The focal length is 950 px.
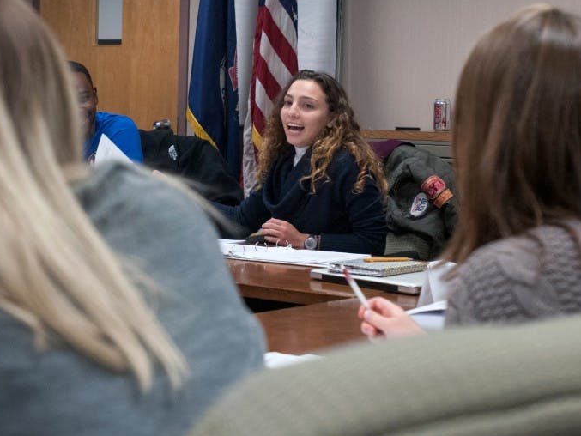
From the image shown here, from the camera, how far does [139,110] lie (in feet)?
20.0

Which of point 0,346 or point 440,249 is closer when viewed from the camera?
point 0,346

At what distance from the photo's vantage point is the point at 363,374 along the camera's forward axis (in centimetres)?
31

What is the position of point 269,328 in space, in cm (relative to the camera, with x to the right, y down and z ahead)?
(-4, 21, 184)

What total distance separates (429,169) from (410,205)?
0.17 metres

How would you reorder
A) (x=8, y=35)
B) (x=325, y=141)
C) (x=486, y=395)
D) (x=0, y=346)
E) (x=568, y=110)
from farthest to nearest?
(x=325, y=141) → (x=568, y=110) → (x=8, y=35) → (x=0, y=346) → (x=486, y=395)

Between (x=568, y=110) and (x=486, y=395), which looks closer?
(x=486, y=395)

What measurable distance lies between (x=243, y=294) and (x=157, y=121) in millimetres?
3592

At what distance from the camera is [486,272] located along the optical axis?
1.12 m

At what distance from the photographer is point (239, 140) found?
5.43 m

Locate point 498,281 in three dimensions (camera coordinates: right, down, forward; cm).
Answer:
(24, 7, 111)

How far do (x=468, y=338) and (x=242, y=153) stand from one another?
511cm

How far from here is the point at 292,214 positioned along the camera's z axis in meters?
3.62

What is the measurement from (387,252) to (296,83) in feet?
2.45

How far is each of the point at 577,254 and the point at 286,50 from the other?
4.21 metres

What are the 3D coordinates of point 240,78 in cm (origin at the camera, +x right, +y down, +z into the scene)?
(-29, -82, 560)

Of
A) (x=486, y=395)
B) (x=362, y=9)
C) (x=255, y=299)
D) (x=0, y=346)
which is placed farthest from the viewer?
(x=362, y=9)

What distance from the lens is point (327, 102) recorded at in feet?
12.1

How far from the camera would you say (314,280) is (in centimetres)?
252

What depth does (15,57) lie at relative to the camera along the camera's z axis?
33.8 inches

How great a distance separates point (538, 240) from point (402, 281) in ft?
3.93

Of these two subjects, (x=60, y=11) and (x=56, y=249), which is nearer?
(x=56, y=249)

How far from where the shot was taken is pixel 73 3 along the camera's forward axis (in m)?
6.17
